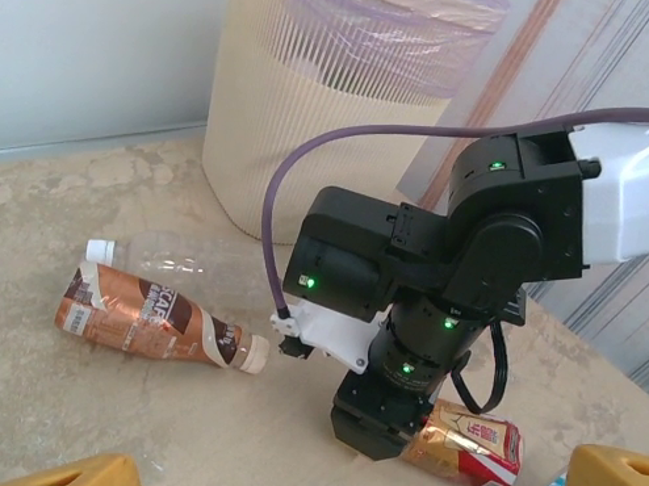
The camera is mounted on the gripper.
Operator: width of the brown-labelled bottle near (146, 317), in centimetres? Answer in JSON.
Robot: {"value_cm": 5.5}
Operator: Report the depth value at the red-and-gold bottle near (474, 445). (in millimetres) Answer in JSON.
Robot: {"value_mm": 415}
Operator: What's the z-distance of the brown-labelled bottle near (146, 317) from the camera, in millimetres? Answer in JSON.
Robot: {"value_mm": 385}
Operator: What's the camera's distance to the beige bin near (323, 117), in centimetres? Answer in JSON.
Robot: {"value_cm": 47.8}
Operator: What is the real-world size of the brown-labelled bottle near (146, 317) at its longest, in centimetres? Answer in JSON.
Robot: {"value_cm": 16.2}
